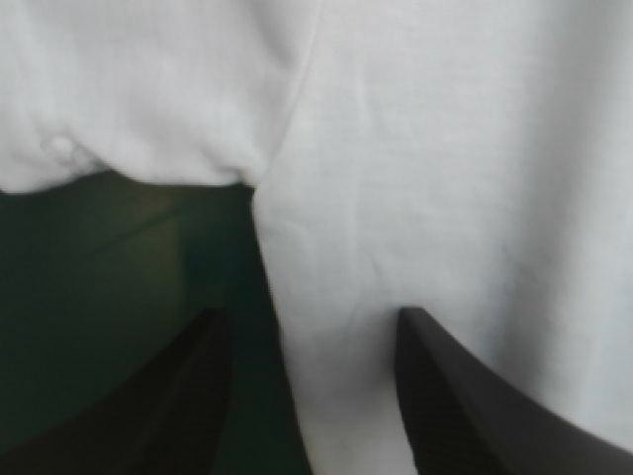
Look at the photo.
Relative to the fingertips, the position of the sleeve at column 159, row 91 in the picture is higher.
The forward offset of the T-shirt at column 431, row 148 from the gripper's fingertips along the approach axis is 0.7 cm.
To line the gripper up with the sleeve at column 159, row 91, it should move 3.7 cm left and 5.8 cm up.
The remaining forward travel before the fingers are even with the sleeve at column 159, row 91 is 1.5 cm.
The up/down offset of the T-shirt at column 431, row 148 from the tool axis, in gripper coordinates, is 4.6 cm up.
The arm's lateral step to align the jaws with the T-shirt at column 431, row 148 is 2.5 cm right.
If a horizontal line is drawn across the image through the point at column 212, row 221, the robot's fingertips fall below it.
